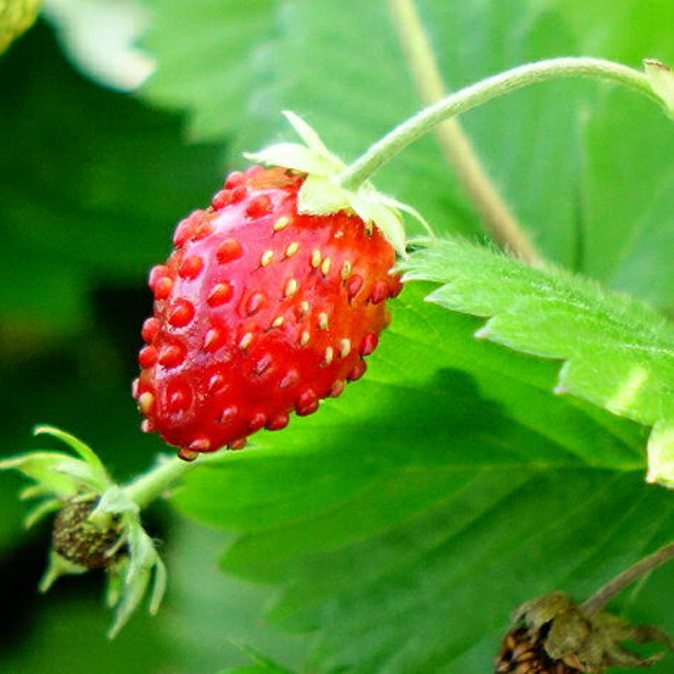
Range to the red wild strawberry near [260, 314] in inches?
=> 4.8 inches
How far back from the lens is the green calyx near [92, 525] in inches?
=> 5.1 inches
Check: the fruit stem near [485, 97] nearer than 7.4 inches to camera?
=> yes
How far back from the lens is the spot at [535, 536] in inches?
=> 5.3 inches
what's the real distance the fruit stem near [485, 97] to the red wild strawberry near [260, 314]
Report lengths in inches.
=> 0.7 inches
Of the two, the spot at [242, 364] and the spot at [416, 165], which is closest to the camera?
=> the spot at [242, 364]
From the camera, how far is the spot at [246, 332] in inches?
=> 4.8 inches
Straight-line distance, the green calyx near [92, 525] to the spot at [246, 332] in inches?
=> 0.6 inches
